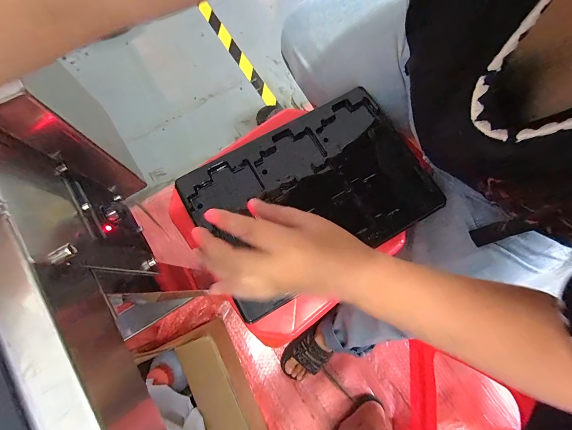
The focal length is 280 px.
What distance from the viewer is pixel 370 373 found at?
32.33 inches

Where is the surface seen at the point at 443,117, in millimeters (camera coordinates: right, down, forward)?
(165, -102, 295)

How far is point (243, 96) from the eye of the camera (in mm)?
1034

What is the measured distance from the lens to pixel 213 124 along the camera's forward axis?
1036 millimetres

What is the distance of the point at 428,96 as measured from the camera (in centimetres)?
29.1

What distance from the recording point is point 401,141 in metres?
0.43

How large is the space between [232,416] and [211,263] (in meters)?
0.45

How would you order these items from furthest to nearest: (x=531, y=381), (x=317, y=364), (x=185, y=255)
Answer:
(x=185, y=255), (x=317, y=364), (x=531, y=381)

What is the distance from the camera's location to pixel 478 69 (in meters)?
0.27

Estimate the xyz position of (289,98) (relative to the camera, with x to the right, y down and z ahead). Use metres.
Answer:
(0.014, -0.437, 1.061)

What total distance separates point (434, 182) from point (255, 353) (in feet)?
2.25

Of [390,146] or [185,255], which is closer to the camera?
[390,146]

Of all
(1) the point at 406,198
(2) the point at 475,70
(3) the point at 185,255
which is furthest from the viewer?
(3) the point at 185,255

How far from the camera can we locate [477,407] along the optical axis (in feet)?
2.70

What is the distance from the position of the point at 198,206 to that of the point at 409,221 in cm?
30.4

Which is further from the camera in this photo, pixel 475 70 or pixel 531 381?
pixel 475 70

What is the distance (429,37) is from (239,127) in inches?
32.63

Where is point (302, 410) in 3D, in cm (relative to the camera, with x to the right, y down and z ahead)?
(4.5, 54.0, 78.2)

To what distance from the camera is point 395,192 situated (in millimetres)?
413

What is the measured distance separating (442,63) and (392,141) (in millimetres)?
164

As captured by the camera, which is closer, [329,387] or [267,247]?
[267,247]

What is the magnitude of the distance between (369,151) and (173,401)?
0.56 metres

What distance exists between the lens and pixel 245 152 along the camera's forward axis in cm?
42.4
